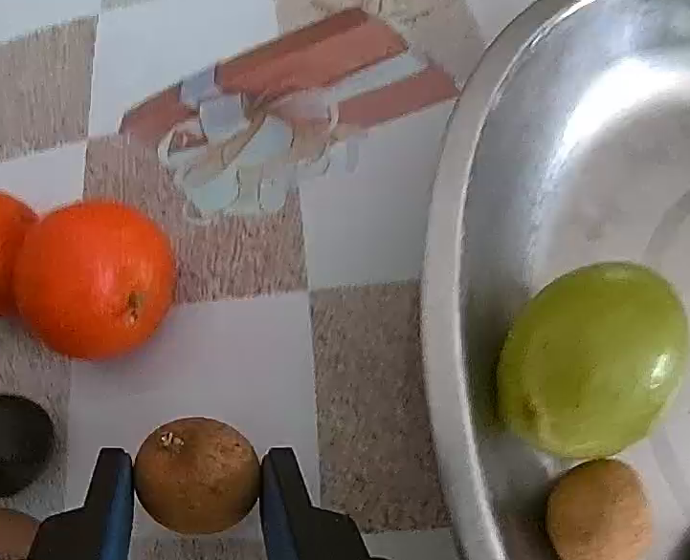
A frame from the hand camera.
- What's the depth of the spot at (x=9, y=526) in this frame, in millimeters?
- 128 mm, roughly.
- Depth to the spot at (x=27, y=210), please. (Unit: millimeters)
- Roughly 140 mm from the viewpoint.
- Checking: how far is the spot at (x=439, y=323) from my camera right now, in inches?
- About 4.4 in from the camera.
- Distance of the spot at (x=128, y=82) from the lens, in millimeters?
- Around 181 mm.
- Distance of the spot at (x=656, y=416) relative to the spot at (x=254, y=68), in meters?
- Looks like 0.150 m.
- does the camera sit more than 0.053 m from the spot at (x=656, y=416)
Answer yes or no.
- Yes
